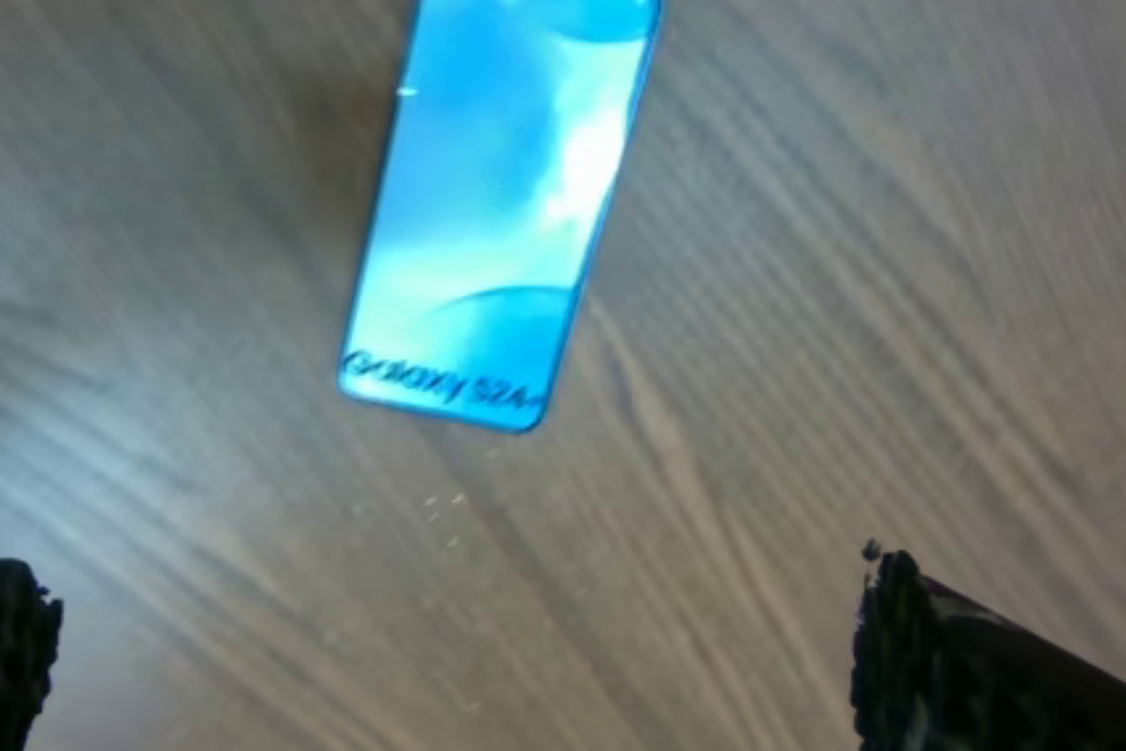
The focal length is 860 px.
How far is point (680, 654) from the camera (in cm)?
35.3
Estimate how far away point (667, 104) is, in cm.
28.7
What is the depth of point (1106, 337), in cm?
31.7
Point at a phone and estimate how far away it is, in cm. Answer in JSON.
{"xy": [535, 25], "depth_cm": 26.9}
